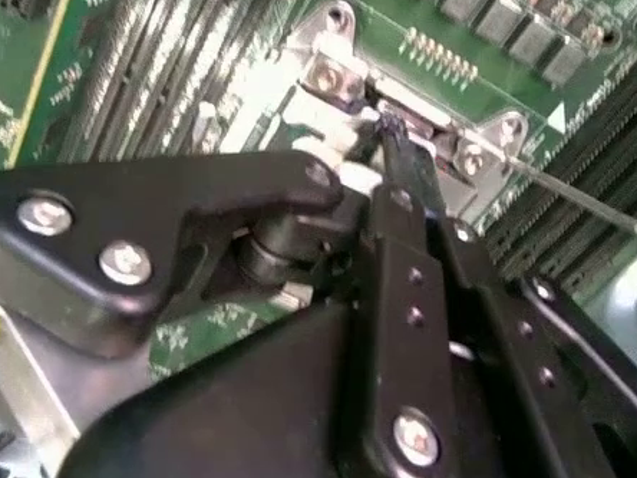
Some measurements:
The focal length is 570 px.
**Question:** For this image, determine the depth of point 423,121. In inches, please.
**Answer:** It's 6in away.

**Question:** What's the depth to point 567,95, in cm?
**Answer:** Its depth is about 15cm.

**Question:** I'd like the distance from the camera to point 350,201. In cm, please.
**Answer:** Roughly 13cm.

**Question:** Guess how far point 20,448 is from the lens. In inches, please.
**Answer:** Roughly 11in.

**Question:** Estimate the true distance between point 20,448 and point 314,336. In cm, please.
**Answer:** roughly 25cm

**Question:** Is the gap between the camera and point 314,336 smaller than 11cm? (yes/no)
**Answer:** yes

